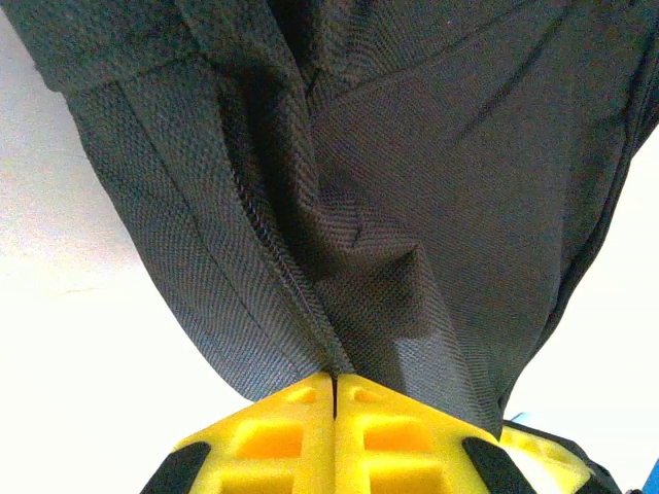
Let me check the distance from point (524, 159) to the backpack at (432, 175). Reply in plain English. Straight-line distance, point (524, 159) to the backpack at (432, 175): 0.063 meters.
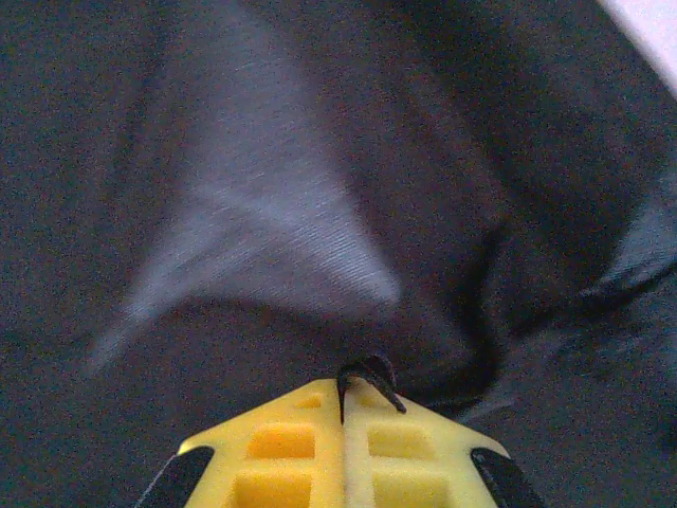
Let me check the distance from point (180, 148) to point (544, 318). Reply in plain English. Straight-line distance, point (180, 148) to point (544, 318): 0.137 meters.
